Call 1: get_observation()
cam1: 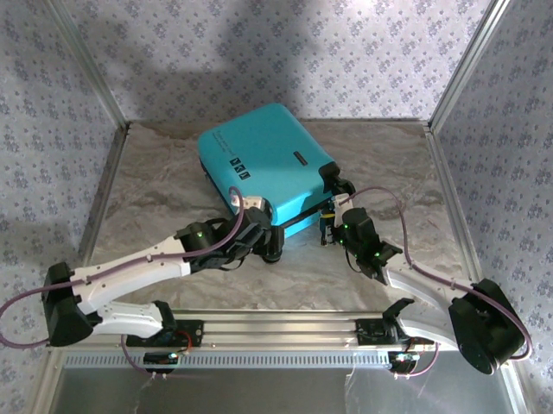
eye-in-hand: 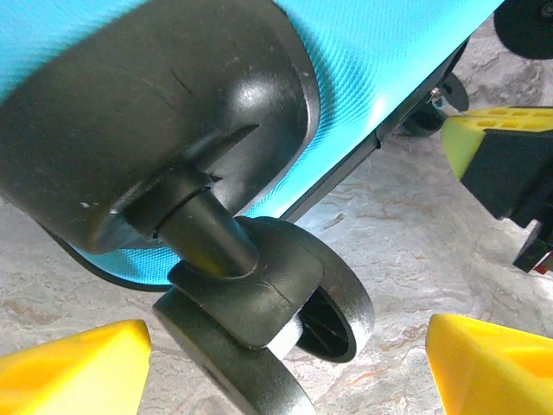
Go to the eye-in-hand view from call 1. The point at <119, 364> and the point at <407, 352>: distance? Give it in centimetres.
27.5

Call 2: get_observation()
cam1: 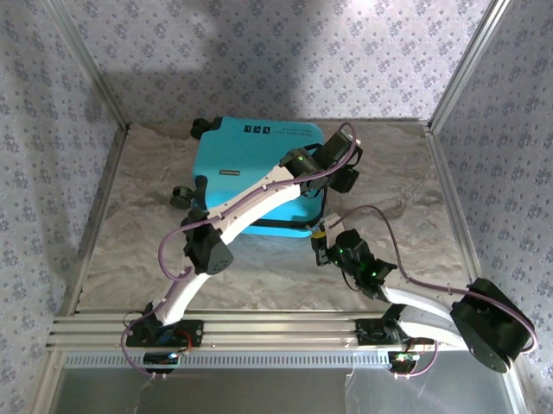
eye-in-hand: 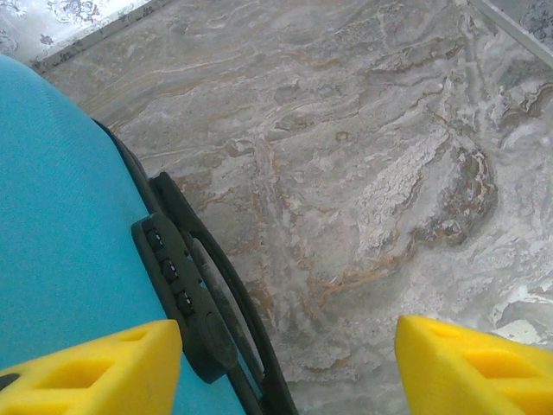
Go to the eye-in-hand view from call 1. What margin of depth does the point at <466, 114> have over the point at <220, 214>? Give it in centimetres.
13.1

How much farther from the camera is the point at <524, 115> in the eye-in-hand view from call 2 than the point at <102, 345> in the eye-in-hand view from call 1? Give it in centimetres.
27.1

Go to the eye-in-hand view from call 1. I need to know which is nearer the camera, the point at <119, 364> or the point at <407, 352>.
point at <119, 364>

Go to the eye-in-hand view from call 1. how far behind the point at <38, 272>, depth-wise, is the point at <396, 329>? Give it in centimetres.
6.2

